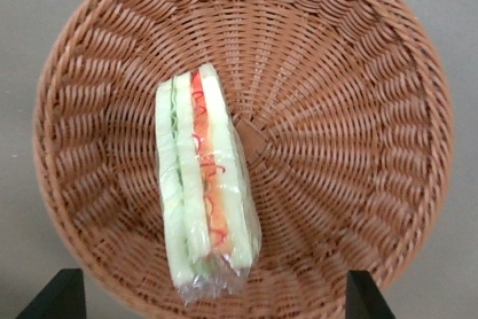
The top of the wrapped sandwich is five inches above the table.
